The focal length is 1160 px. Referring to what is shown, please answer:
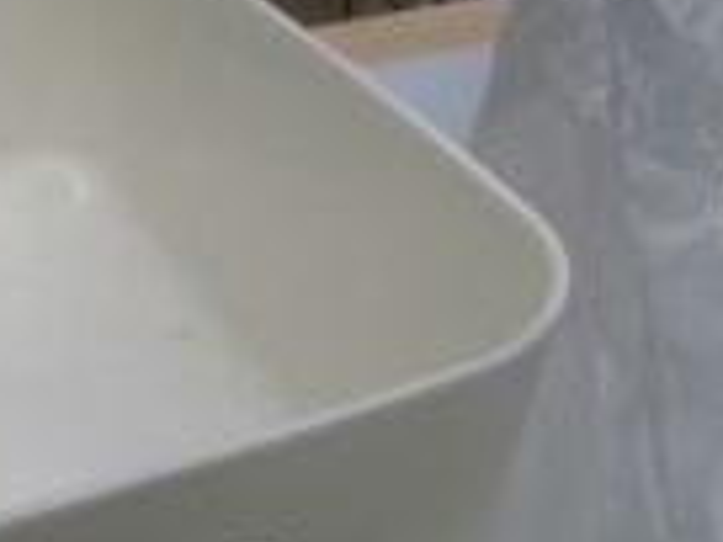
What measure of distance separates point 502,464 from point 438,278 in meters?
0.052

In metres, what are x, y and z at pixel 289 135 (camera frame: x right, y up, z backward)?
(-0.018, 0.031, -0.276)

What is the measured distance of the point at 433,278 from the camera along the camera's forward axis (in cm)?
23.1

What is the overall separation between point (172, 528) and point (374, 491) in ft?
0.107

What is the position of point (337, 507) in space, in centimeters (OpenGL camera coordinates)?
(-0.4, -3.4, -16.4)

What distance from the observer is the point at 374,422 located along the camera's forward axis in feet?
0.519

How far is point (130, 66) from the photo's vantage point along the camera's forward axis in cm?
35.6

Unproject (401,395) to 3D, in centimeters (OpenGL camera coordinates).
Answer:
(0.5, -1.7, -15.9)

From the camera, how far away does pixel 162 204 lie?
354 mm

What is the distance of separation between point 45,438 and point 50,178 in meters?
0.135

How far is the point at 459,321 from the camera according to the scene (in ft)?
0.730

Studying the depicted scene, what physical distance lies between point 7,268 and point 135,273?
4.0 centimetres

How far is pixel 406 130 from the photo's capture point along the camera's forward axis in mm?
232

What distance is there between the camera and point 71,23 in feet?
1.218

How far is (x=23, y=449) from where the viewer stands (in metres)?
0.277

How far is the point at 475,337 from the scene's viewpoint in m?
0.217
